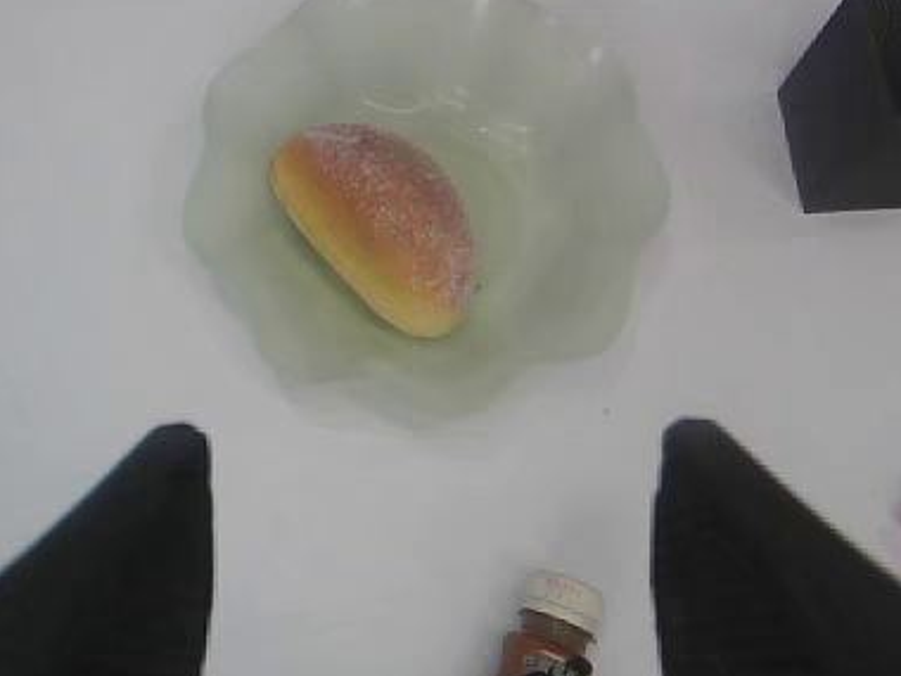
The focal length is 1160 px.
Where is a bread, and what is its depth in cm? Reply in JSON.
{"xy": [373, 202], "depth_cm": 51.0}
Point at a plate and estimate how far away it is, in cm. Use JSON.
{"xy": [456, 65], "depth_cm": 58.9}
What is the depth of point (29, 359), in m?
0.545
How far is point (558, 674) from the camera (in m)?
0.459
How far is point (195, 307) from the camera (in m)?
0.558
